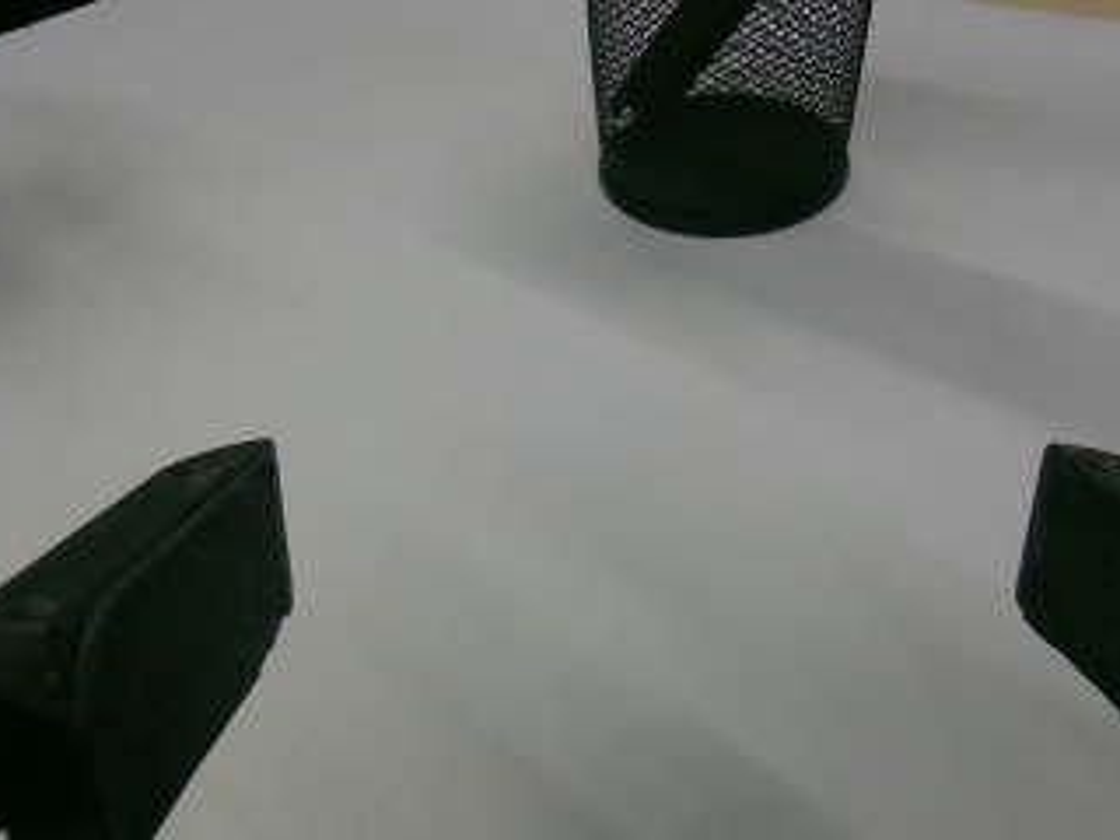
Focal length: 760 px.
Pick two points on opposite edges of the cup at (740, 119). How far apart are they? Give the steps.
Actual size ~ 7.6 cm
Endpoints: (596, 119), (852, 119)
Size in pixels = 852 - 596 = 256 px
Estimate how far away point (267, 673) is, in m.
0.153
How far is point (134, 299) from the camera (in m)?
0.242
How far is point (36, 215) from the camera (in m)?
0.283
